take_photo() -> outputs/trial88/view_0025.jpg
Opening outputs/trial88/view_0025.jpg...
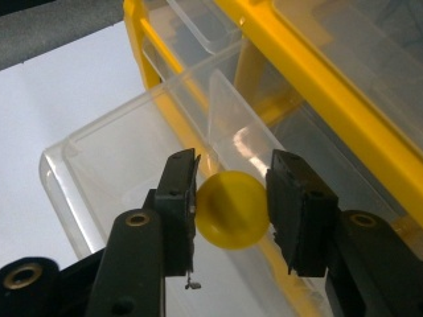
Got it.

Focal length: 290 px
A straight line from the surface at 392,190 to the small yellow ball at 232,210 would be 5.1 centimeters long.
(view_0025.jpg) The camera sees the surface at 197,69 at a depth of 11.4 centimeters.
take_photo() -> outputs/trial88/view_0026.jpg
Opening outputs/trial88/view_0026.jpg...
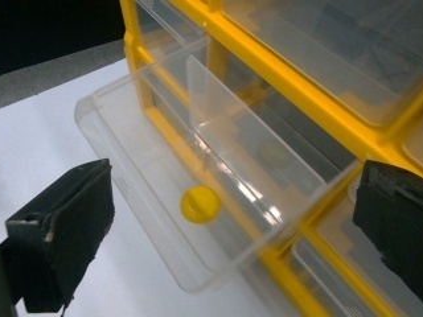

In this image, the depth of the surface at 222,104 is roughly 18.0 centimeters.
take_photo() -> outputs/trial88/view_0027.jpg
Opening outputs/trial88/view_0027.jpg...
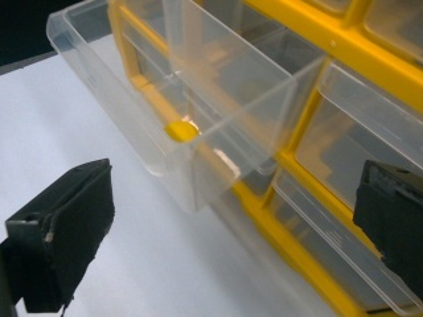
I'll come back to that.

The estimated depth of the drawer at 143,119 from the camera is 11.5 centimeters.
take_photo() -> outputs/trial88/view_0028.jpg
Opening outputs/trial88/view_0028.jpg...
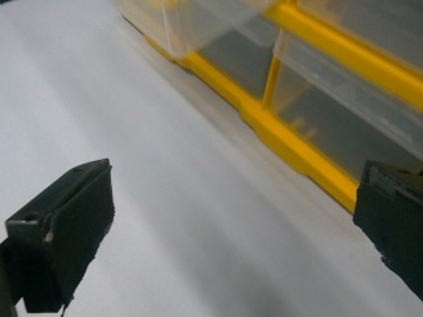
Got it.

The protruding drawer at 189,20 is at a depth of 14.6 centimeters.
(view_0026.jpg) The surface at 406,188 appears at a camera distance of 7.2 centimeters.
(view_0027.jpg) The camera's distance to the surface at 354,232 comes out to 18.1 centimeters.
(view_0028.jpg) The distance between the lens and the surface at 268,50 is 21.0 centimeters.
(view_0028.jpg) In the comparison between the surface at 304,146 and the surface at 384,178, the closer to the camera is the surface at 384,178.
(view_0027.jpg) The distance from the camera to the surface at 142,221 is 29.6 centimeters.
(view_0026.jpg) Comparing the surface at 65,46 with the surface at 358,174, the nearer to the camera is the surface at 358,174.
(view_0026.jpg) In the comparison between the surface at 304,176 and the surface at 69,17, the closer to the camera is the surface at 304,176.
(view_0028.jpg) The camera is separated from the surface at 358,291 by 20.0 centimeters.
